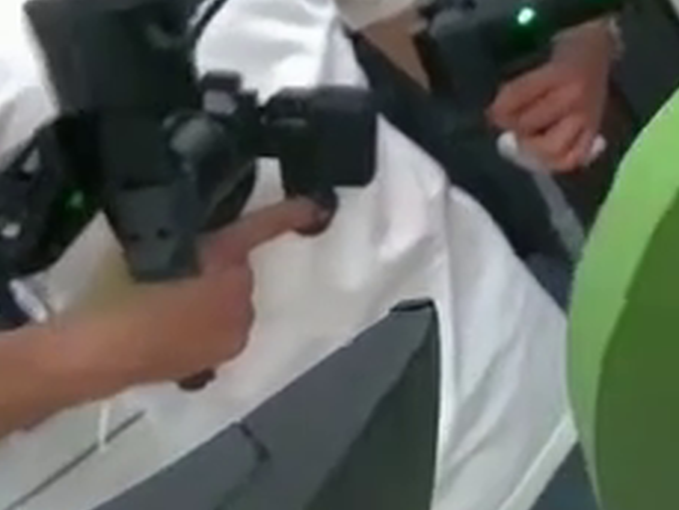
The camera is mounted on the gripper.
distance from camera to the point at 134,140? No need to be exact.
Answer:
17 inches
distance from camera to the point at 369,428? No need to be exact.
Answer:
3 inches
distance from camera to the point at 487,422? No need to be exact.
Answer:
29 inches
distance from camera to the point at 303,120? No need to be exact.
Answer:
19 inches
